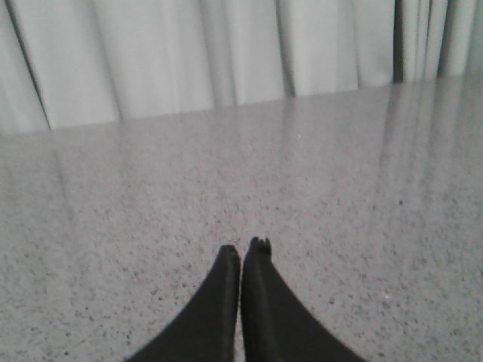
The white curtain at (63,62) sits 21in from the camera.
